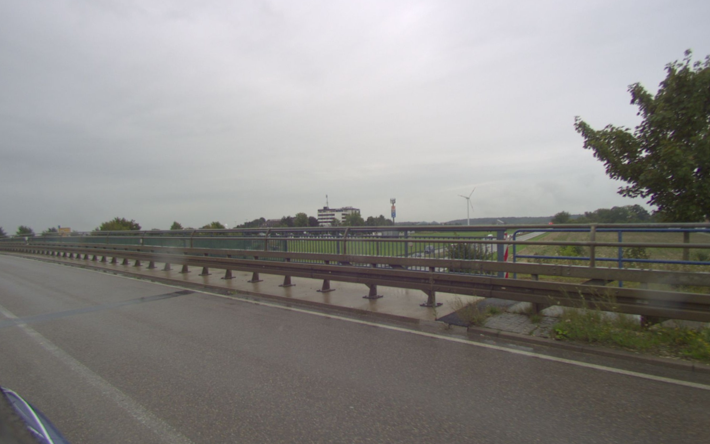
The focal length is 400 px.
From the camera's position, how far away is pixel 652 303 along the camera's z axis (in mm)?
4712

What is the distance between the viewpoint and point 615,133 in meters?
11.4

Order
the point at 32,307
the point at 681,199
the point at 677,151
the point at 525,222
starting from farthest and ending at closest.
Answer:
the point at 681,199 > the point at 677,151 > the point at 32,307 > the point at 525,222

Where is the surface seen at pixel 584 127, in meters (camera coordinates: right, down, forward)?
(7.36, -2.93, 12.77)

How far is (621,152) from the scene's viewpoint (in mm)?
11490

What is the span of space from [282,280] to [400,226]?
4075mm

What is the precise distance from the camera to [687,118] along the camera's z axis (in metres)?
10.9

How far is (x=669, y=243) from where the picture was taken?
4.83 m

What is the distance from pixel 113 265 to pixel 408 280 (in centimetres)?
1513

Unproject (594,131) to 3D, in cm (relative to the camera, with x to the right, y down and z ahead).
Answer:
(763, -282, 1267)

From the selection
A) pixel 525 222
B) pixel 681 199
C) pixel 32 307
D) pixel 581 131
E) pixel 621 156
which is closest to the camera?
pixel 525 222

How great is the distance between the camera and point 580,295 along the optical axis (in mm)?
5222

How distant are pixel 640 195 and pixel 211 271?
44.9 feet

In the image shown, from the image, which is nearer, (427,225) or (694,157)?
(427,225)

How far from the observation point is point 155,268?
14.8 m

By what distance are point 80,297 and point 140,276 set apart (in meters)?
4.27

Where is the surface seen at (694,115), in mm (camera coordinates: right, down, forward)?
(9023, -2751, 10598)

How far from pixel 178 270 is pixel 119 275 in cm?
201

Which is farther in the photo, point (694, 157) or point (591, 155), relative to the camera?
point (591, 155)

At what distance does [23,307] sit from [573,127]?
15.3m

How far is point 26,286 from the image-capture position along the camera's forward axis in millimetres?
11159

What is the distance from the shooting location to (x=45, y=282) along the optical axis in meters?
11.8

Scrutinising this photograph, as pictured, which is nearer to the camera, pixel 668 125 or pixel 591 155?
pixel 668 125
